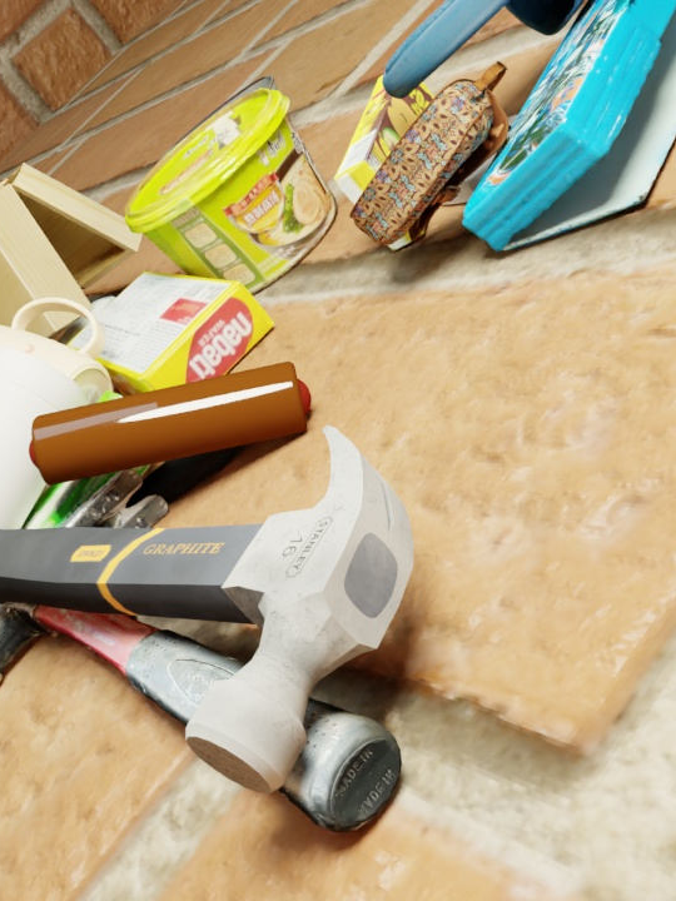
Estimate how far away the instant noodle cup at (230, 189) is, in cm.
83.9
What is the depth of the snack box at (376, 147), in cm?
73.9
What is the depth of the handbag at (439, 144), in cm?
66.7
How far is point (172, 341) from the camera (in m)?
0.799
